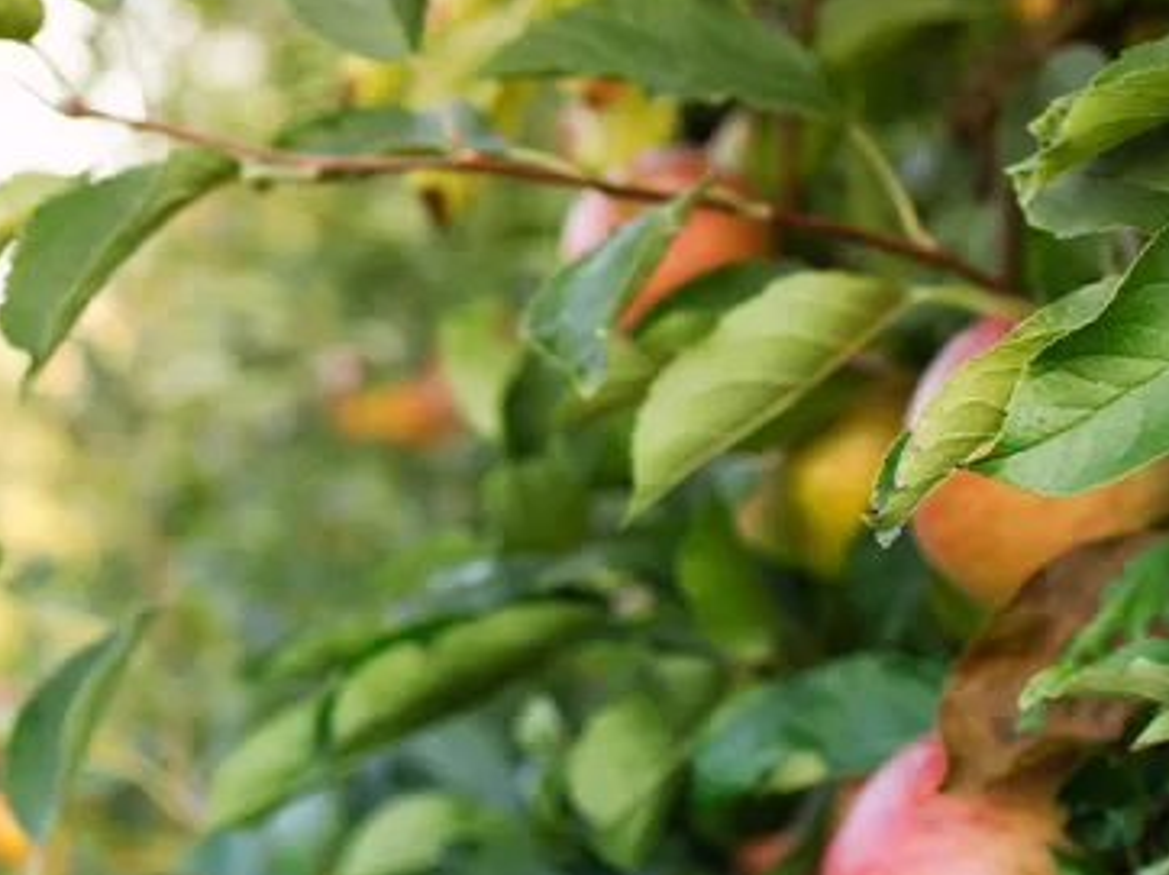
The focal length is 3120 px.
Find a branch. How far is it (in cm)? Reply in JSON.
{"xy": [544, 179], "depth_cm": 72.1}
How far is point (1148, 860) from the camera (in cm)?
66.4
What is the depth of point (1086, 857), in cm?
67.0
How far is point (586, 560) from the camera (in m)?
0.88
